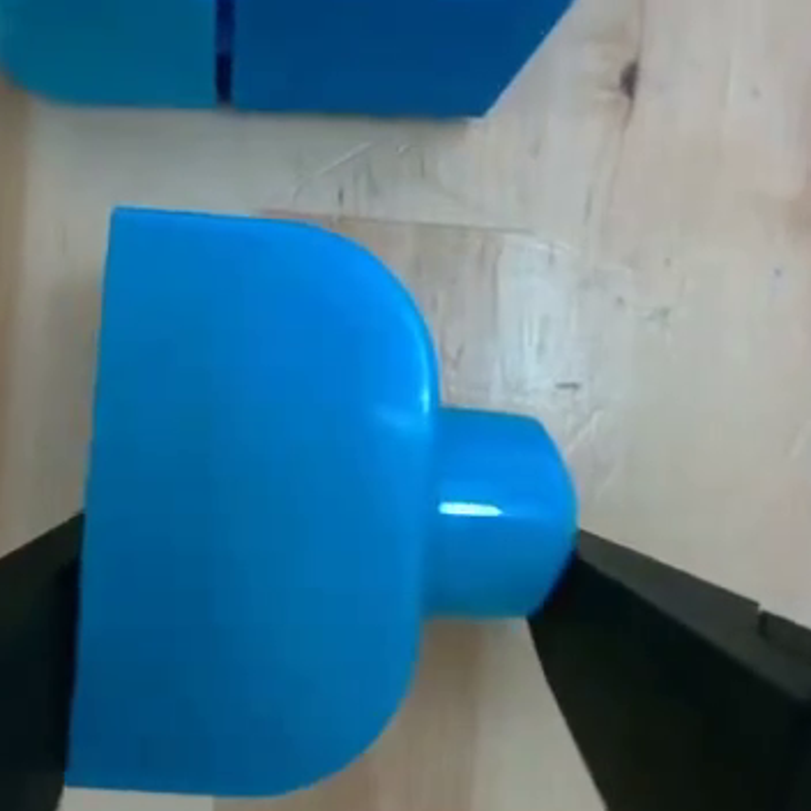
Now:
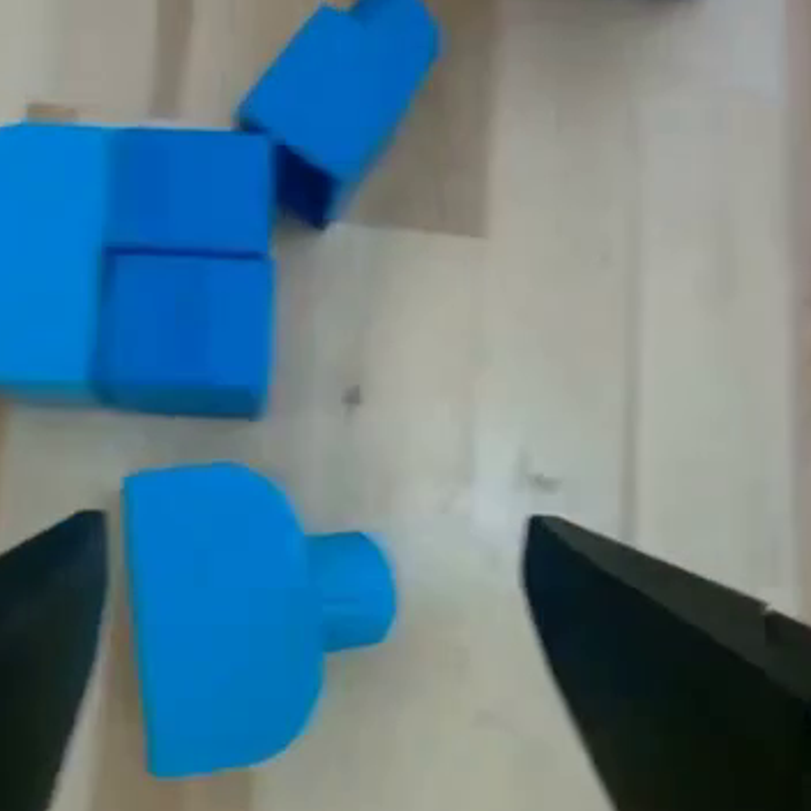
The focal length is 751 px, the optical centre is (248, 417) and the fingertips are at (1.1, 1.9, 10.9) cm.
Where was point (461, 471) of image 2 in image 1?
[805, 207]
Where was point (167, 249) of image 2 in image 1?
out of view
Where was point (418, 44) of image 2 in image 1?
out of view
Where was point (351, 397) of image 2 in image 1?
[628, 78]
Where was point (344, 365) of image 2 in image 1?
[621, 21]
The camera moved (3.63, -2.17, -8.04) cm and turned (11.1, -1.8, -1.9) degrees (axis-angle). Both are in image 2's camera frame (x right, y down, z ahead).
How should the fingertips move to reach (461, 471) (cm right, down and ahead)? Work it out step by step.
Same point in image 1: (805, 207)
Lens distortion: small
Without the rotation = (805, 207) rotated by (-11.1, 1.8, 1.9) degrees = (828, 373)
Parallax in x = 828 - 461 = 367 px
Pixels from centre = 828 - 248 = 580 px
Depth = (focal length × move right - pixels from centre × move ahead) / parallax = (751 × 3.63 - 580 × (-8.04)) / 367 = (2726.13 - (-4663.2)) / 367 = 7389.33 / 367 = 20.1 cm
Right of the camera = (x - centre x) × depth / focal length = (461 - 248) × 20.1 / 751 = 5.7 cm
Down from the camera = (y - centre y) × depth / focal length = (471 - 417) × 20.1 / 751 = 1.4 cm
Offset = (right, down, depth) - fingertips = (5.7, 1.4, 20.1) - (1.1, 1.9, 10.9) = (4.6, -0.5, 9.2) cm
Between the fingers? no
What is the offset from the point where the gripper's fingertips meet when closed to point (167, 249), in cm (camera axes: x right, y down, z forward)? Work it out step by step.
Same point in image 1: out of view, so can't triangulate
Depth ≈ 17.3 cm
Right of the camera = (x - centre x) × depth / focal length = (167 - 248) × 17.3 / 751 = -1.9 cm
Down from the camera = (y - centre y) × depth / focal length = (249 - 417) × 17.3 / 751 = -3.9 cm
Offset = (right, down, depth) - fingertips = (-1.9, -3.9, 17.3) - (1.1, 1.9, 10.9) = (-3.0, -5.8, 6.4) cm
Between the fingers? no
